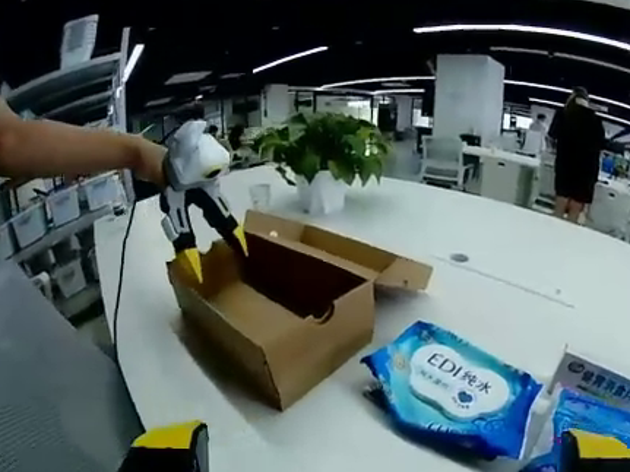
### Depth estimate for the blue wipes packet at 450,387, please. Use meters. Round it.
approx. 0.25m

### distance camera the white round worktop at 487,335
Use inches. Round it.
approx. 14in

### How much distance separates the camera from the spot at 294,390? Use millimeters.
approx. 286mm

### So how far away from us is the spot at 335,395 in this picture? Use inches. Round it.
approx. 12in

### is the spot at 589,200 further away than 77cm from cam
yes

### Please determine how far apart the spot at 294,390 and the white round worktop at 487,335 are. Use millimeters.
approx. 264mm

